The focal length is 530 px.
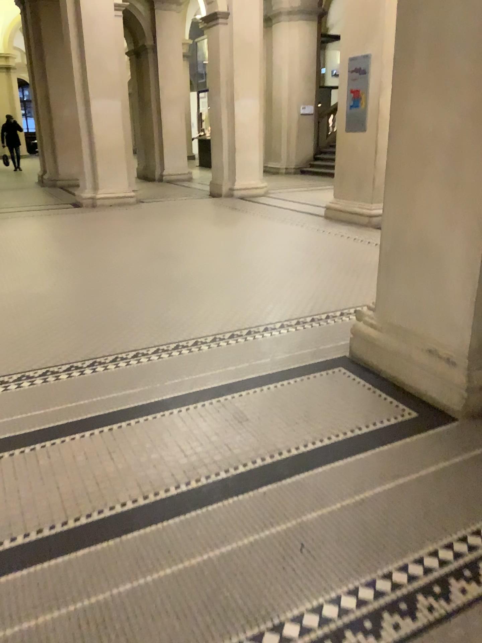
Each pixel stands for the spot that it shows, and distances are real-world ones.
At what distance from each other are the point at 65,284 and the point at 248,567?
11.3 ft

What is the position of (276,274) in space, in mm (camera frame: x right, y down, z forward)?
(323, -363, 4766)

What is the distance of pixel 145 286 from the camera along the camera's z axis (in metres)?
4.44

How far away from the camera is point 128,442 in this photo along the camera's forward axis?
225cm

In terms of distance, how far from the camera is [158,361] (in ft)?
10.0

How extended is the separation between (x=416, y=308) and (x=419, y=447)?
28.7 inches

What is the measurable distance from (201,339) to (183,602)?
2.00m

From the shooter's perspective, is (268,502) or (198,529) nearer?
(198,529)

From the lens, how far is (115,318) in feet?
12.2

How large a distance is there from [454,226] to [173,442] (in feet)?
5.02

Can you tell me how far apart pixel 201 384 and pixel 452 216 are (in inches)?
57.0

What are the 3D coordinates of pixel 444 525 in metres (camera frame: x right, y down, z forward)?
(0.67, 0.69, 1.76)

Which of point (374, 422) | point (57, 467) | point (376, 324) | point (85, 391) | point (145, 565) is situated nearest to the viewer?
point (145, 565)

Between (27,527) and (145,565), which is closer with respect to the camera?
(145,565)

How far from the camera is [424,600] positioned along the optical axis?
4.84ft

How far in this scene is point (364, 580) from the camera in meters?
1.55

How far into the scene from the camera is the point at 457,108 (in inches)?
86.9

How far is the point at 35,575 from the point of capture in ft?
5.16

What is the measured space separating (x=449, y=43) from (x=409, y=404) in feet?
5.22

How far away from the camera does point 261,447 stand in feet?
7.25

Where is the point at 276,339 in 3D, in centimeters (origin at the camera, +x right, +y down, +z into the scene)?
(23, 15, 335)

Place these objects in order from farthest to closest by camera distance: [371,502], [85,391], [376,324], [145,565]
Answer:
[376,324] → [85,391] → [371,502] → [145,565]

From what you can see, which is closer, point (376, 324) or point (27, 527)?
point (27, 527)
